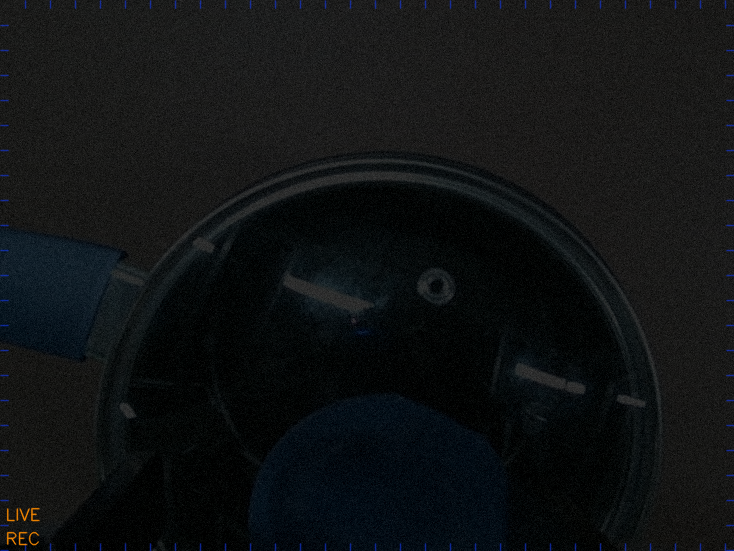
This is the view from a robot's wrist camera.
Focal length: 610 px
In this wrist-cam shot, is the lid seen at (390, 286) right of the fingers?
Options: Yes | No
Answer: Yes
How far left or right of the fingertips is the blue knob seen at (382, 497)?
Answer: 1.1 cm right
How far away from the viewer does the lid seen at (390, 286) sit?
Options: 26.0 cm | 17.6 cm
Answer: 17.6 cm
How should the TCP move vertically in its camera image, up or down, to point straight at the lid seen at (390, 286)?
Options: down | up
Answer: up
